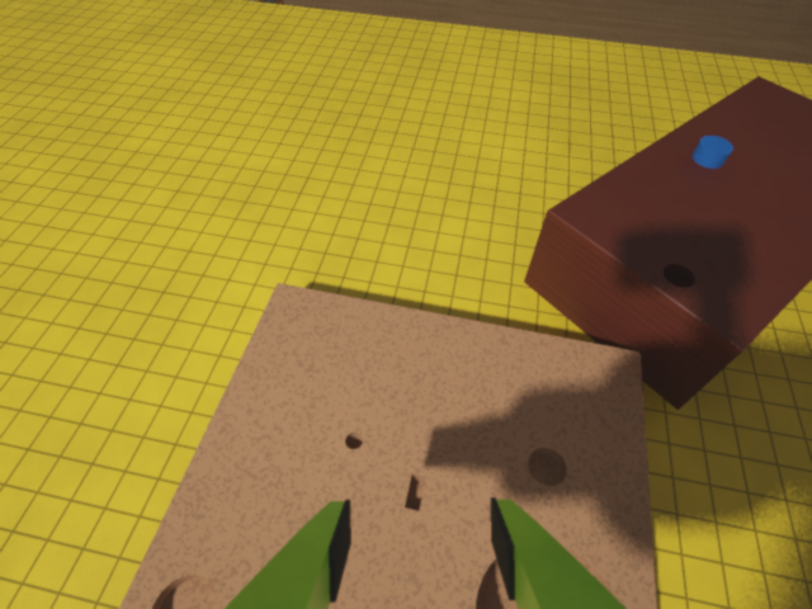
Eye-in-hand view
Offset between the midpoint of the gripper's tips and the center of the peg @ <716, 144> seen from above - 24 centimetres
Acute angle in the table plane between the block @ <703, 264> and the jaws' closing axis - 39 deg
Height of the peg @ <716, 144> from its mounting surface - 1 centimetre
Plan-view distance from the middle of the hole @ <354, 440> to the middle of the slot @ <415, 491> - 3 centimetres
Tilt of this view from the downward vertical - 36 deg
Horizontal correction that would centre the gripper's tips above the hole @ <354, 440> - 5 centimetres
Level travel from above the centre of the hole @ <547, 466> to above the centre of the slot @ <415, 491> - 5 centimetres
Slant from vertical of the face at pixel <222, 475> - 90 deg
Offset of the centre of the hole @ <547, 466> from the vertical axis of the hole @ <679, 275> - 10 centimetres
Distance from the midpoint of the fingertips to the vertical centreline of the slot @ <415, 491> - 2 centimetres
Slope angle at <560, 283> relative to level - 90 deg
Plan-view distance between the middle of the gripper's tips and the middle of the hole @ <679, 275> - 16 centimetres
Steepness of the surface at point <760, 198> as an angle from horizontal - 0 deg
